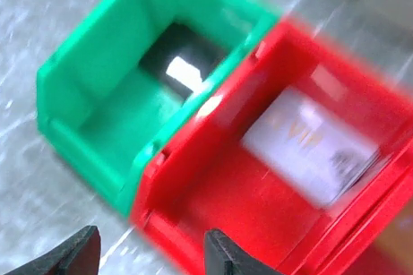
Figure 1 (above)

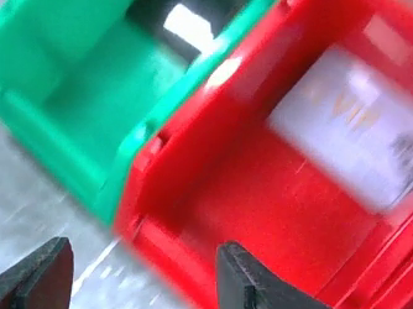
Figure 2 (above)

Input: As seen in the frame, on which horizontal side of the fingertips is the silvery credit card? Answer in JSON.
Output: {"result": "right"}
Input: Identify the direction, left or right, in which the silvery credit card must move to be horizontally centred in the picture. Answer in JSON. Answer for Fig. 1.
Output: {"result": "left"}
